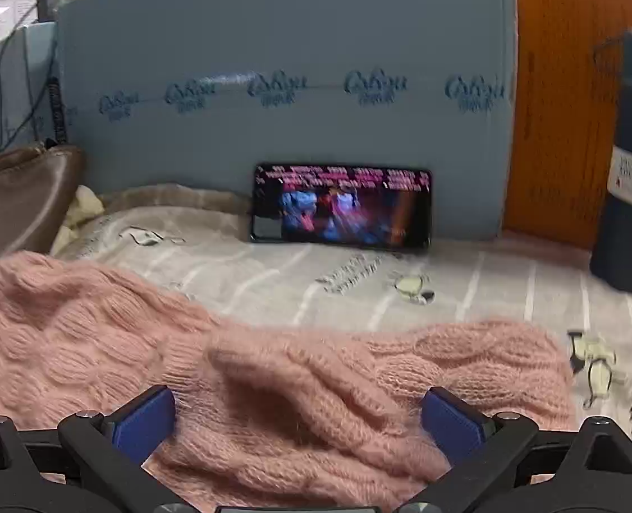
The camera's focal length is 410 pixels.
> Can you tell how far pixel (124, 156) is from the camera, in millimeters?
About 404mm
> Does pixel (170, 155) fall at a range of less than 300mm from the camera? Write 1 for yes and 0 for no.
0
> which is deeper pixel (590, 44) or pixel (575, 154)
Pixel (575, 154)
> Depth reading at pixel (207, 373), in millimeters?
About 157mm
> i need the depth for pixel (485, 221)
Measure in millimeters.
About 372mm
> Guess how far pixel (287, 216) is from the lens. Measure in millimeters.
About 373mm
